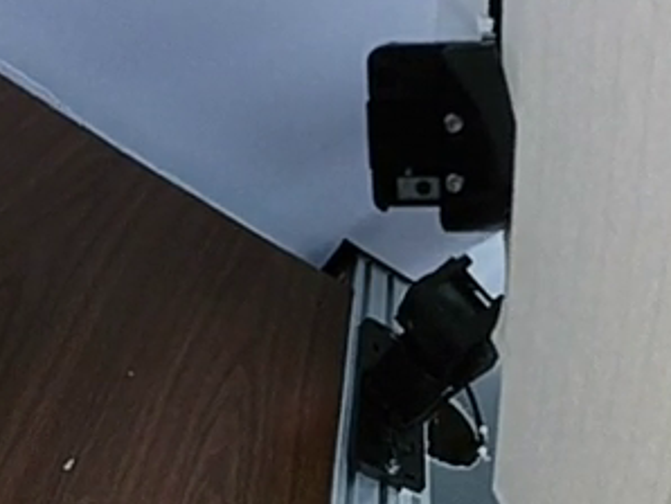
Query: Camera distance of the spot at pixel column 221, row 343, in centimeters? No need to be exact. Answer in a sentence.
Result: From the lens, the spot at pixel column 221, row 343 is about 61 centimeters away.
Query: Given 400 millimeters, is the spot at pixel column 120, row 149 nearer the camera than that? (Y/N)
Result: N.
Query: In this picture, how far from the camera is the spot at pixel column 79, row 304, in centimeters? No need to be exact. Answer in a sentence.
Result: Measured from the camera, the spot at pixel column 79, row 304 is 55 centimeters away.
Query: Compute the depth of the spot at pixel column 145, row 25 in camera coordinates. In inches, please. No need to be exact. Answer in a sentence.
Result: From where the picture was taken, the spot at pixel column 145, row 25 is about 29 inches away.
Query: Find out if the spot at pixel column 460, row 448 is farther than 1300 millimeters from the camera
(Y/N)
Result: N.
